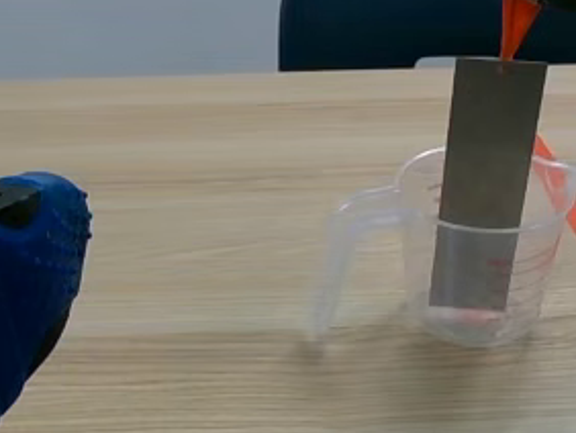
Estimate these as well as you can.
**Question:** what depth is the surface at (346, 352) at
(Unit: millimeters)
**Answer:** 436 millimeters

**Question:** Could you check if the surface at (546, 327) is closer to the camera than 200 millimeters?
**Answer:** Nope

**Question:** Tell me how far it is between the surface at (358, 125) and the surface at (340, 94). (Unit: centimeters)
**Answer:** 6.8 centimeters

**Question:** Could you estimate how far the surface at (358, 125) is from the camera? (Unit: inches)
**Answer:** 26.8 inches

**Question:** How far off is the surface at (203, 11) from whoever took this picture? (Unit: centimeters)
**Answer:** 128.4 centimeters

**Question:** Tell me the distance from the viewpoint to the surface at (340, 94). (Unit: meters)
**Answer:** 0.738 meters

